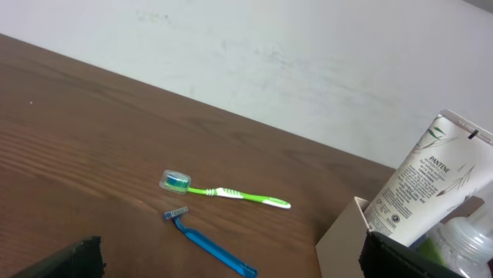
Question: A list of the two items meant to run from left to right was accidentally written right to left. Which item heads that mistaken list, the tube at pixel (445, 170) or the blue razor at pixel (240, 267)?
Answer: the tube

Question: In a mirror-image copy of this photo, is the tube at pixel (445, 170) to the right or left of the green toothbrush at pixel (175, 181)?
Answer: left

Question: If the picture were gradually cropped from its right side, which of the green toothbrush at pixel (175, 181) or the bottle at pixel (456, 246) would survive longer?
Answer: the green toothbrush

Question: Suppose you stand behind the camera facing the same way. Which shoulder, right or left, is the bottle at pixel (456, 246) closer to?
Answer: right

